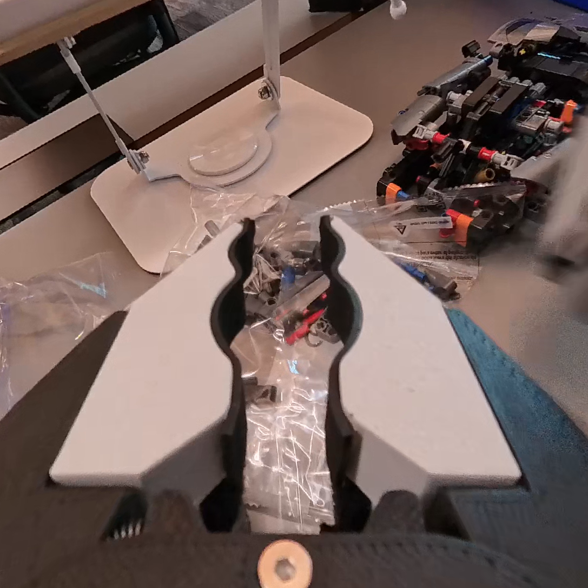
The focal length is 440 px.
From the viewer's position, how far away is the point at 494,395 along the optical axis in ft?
0.251

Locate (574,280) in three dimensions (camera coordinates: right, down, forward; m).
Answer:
(0.158, -0.009, 0.249)

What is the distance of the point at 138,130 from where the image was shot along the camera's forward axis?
0.444 meters

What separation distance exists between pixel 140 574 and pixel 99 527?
0.037 ft

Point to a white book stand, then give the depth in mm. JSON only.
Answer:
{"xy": [231, 153], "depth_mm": 367}

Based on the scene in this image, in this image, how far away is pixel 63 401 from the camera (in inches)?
2.93

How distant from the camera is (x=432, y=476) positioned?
0.065 metres

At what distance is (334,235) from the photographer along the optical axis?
12.0cm

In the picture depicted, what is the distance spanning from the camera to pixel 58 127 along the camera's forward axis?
1.584ft

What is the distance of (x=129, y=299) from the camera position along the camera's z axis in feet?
1.012

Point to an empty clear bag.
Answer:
[17, 316]

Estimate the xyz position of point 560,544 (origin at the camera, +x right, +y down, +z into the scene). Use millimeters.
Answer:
(33, 31, 58)

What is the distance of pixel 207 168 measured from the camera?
1.183 feet
